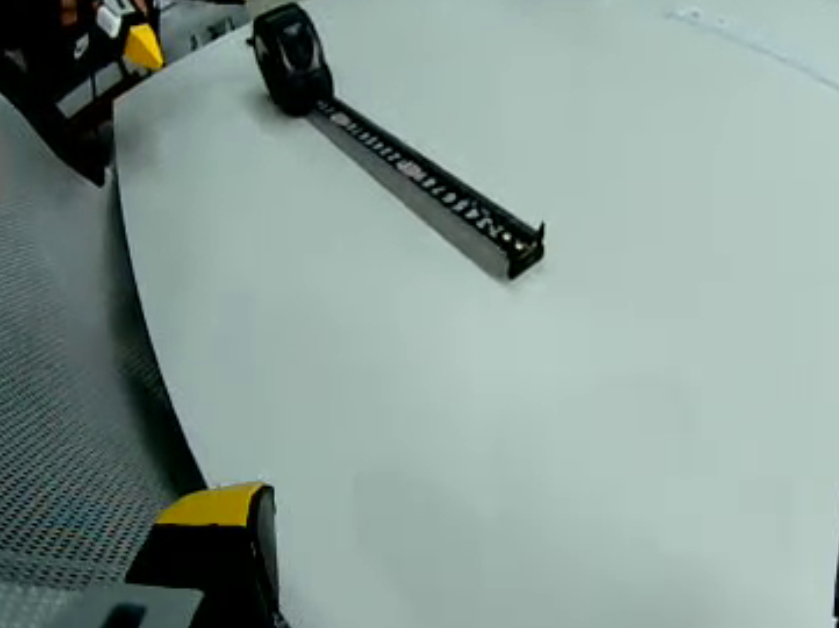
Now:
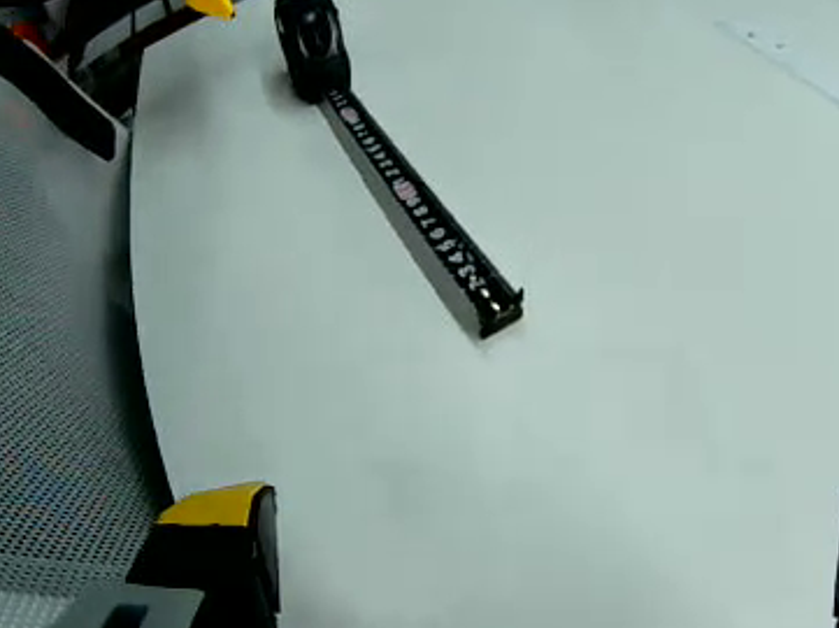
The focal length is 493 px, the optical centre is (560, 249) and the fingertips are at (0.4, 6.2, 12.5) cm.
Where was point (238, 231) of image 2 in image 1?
[244, 229]
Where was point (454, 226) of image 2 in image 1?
[464, 189]
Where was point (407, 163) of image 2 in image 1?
[407, 147]
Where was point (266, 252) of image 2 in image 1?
[277, 242]
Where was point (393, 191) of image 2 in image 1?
[399, 171]
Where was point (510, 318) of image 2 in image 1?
[534, 256]
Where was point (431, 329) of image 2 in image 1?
[453, 279]
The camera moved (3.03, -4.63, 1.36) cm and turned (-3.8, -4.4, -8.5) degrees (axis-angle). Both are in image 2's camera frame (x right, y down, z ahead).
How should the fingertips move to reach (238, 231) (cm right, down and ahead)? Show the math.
Same point in image 1: (244, 229)
Lens distortion: too large to triangulate
Depth ≈ 26.3 cm
Right of the camera ≈ -20.3 cm
Down from the camera ≈ -1.2 cm
From the fingertips = (right, down, depth) - fingertips = (-20.3, -1.2, 26.3) - (0.4, 6.2, 12.5) = (-20.7, -7.4, 13.8) cm
Is that point where the fingertips would close? no
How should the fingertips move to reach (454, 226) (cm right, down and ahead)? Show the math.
Same point in image 1: (464, 189)
Lens distortion: small
Corrected for the turn = (464, 189) rotated by (3.8, 4.4, 8.5) degrees = (514, 146)
Parallax in y = 146 - 226 = -80 px
Pixels from centre = 146 - 249 = -103 px
Depth = (focal length * move down - pixels from centre * move ahead) / parallax = (493 * (-4.63) - (-103) * 1.36) / (-80) = (-2282.59 - (-140.08)) / (-80) = -2142.51 / (-80) = 26.8 cm
Right of the camera = (x - centre x) * depth / focal length = (454 - 560) * 26.8 / 493 = -5.8 cm
Down from the camera = (y - centre y) * depth / focal length = (226 - 249) * 26.8 / 493 = -1.3 cm
From the fingertips = (right, down, depth) - fingertips = (-5.8, -1.3, 26.8) - (0.4, 6.2, 12.5) = (-6.2, -7.5, 14.3) cm
Is that point where the fingertips would close? no
